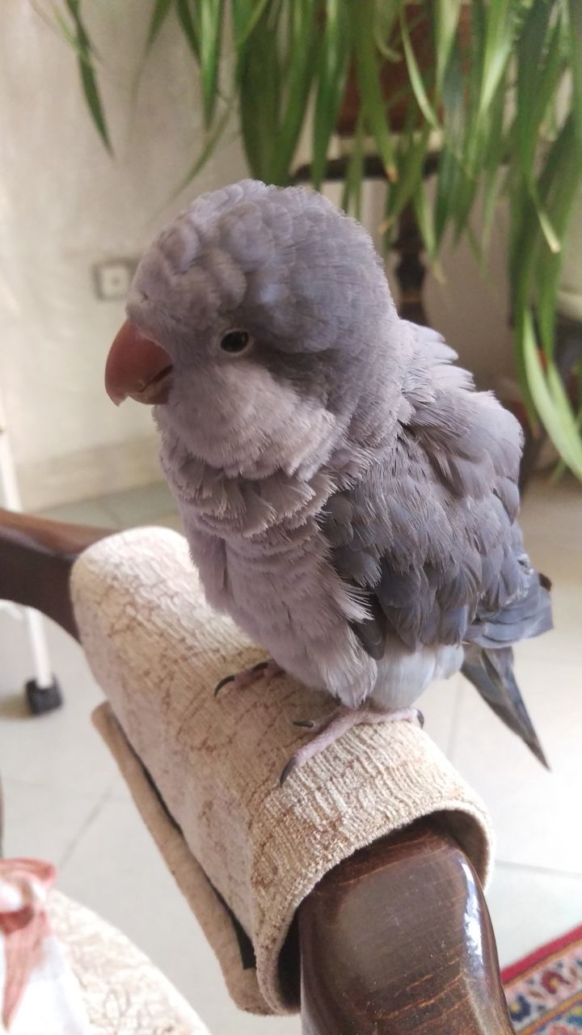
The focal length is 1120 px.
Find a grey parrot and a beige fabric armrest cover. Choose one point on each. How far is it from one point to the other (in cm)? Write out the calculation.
Grey parrot: at (330, 462), depth ≈ 37.7 cm
Beige fabric armrest cover: at (242, 760), depth ≈ 40.3 cm
Difference in the image plane ≈ 11.0 cm
Depth difference = 40.3 - 37.7 = 2.6 cm
Straight-line distance = √(difference in the image plane² + depth difference²) = √(11.0² + 2.6²) = 11.3 cm
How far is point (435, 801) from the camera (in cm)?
36.1
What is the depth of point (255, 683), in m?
0.44
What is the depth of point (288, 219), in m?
0.34
